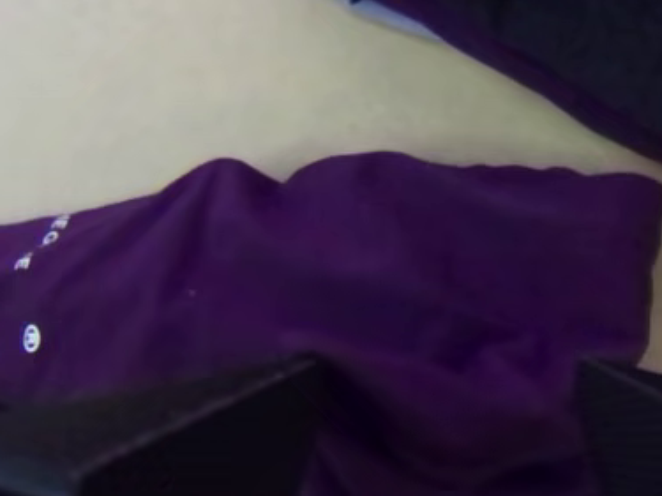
Q: Between pixel x=302, y=66 and pixel x=177, y=200, what's the distance? Give it in cm. Format: JSON
A: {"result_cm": 8.4}
Q: camera to pixel x=309, y=316 distance pls
Give it in cm. Format: JSON
A: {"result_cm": 16.1}
Q: Roughly how far is pixel x=572, y=140 from pixel x=309, y=316 in the actual scene? Give it in cm. Format: JSON
A: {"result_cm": 12.5}
Q: Need depth of pixel x=551, y=37 from the camera. Give it in cm. Format: JSON
A: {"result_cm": 19.1}
Q: How far away does pixel x=572, y=140 sit from the point where this was shot? Give it in cm. Format: JSON
A: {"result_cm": 21.4}
